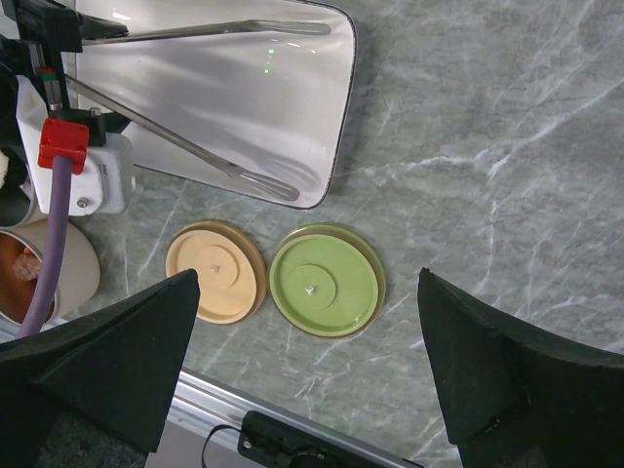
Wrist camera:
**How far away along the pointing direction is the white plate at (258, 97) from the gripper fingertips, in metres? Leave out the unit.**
0.21

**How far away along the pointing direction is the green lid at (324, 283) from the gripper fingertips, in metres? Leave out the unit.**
0.11

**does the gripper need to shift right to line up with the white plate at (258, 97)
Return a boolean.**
False

